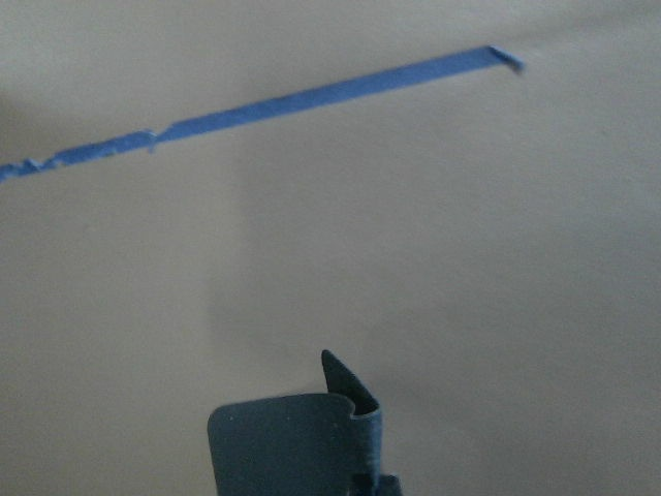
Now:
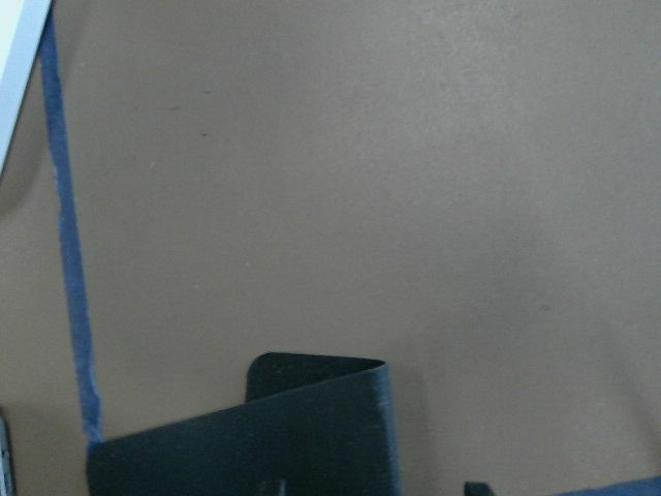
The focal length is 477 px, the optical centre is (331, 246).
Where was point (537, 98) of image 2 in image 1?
out of view
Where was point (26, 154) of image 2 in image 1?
out of view
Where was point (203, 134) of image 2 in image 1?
out of view
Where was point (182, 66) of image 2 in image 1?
out of view
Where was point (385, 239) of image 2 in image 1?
out of view
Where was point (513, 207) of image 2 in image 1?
out of view
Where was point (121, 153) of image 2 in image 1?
out of view
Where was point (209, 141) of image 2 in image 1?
out of view
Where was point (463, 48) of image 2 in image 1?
out of view
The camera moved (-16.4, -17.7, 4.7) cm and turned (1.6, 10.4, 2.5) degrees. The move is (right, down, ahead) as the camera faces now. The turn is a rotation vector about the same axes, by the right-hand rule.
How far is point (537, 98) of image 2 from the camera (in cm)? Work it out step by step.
Same point in image 1: out of view, so can't triangulate
Depth by eye ≈ 20.5 cm
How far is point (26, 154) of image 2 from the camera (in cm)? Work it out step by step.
Same point in image 1: out of view, so can't triangulate
Depth by eye ≈ 23.1 cm
